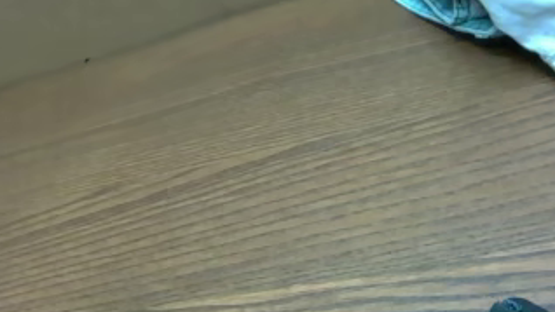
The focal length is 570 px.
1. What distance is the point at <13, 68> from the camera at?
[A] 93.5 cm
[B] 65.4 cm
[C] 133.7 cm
[B]
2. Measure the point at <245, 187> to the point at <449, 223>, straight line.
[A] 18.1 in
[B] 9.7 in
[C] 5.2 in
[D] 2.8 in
[C]
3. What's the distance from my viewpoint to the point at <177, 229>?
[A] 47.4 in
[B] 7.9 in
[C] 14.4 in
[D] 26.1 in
[C]
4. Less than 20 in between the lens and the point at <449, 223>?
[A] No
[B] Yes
[B]
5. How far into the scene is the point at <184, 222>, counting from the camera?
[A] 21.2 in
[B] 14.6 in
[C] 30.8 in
[B]
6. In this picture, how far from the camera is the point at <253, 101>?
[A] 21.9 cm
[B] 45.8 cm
[B]
